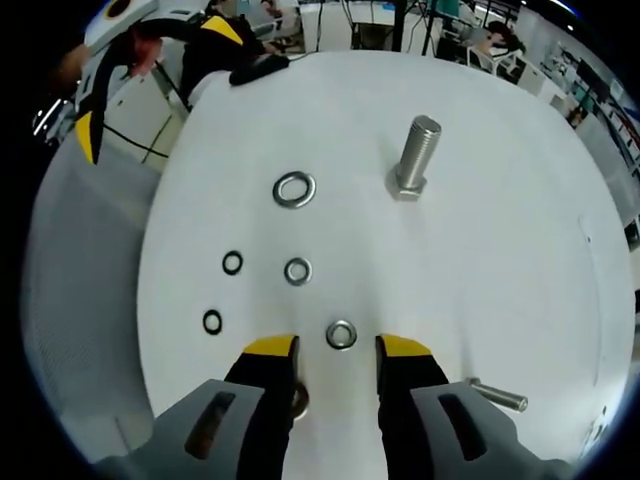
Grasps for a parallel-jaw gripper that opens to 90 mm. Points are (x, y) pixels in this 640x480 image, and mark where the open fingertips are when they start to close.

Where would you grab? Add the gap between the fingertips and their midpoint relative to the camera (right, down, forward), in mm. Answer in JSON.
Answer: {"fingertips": [[387, 147], [442, 172]], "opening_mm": 42, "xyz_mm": [59, -58, 128]}

